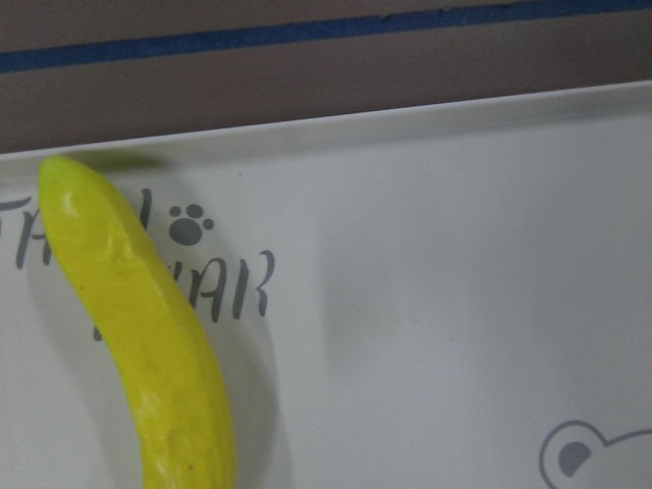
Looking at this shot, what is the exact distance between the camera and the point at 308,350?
0.213 meters

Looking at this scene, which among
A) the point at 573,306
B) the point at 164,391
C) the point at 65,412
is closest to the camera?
the point at 164,391

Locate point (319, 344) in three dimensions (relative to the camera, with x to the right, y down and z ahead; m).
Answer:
(-0.003, 0.044, 0.214)

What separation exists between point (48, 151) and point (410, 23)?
18.0cm

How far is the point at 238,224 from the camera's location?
217 millimetres

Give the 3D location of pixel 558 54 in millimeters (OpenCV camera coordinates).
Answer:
(119, -99, 242)

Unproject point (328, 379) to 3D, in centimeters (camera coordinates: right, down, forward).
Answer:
(0.1, 5.9, 21.3)

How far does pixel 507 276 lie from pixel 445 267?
0.030m

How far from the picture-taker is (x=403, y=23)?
0.237 meters

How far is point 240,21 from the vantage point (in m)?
0.229

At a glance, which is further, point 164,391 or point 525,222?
point 525,222

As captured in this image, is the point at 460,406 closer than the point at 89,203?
No

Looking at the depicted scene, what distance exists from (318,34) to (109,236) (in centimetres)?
13.7

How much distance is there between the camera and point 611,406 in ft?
0.728

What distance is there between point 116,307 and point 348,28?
168 millimetres

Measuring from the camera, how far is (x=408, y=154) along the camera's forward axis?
0.745ft

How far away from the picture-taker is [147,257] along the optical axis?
0.614 ft

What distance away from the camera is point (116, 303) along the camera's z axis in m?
0.178

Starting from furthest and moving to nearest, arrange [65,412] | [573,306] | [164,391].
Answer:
[573,306] > [65,412] > [164,391]

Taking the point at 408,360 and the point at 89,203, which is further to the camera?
the point at 408,360

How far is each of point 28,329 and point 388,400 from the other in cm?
16.1

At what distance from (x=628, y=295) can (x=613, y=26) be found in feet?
0.460

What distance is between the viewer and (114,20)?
22.4 cm
